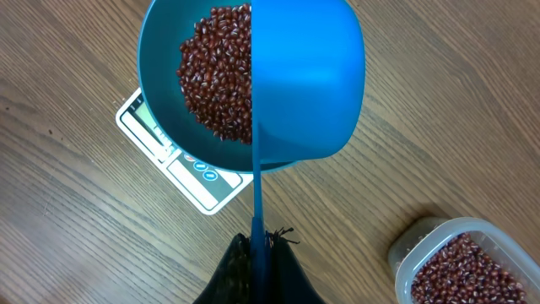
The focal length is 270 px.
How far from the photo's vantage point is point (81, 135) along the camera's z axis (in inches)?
12.15

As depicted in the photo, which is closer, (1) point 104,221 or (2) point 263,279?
(2) point 263,279

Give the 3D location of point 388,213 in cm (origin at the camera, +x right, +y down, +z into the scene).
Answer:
(14.0, 7.3, 31.7)

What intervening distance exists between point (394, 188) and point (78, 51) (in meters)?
0.39

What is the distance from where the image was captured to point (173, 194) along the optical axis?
0.32 metres

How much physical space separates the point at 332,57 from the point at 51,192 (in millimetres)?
357

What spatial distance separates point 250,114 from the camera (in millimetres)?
248

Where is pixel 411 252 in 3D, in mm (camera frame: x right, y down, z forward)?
(135, 96, 255)

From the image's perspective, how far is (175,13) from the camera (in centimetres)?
22.1

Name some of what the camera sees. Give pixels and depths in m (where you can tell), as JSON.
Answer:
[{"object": "clear plastic tub", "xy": [464, 262]}, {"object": "bright blue scoop", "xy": [308, 80], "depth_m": 0.102}]

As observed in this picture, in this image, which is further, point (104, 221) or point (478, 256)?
point (104, 221)

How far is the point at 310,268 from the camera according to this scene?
32.3 centimetres

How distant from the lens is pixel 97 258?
321 mm

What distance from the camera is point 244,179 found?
11.44 inches

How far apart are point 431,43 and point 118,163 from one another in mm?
377

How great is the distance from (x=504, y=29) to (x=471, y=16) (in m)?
0.04

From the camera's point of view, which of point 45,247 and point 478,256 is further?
point 45,247

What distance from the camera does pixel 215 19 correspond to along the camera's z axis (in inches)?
9.66
